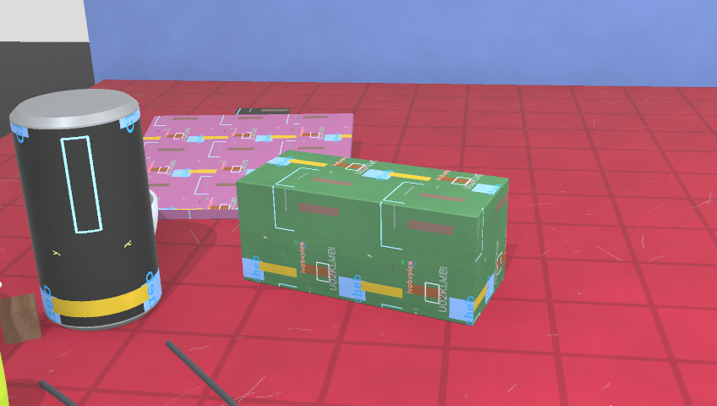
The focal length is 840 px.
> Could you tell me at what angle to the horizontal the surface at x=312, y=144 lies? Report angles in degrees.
10
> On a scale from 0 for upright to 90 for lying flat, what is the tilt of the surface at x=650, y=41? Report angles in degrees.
0
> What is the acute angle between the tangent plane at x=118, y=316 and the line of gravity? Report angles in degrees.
0
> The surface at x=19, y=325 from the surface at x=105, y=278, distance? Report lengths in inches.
2.1
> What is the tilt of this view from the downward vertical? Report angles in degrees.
68
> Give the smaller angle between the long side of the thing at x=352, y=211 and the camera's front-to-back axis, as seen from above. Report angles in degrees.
65
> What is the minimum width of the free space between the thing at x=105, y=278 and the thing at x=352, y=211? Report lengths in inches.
2.0
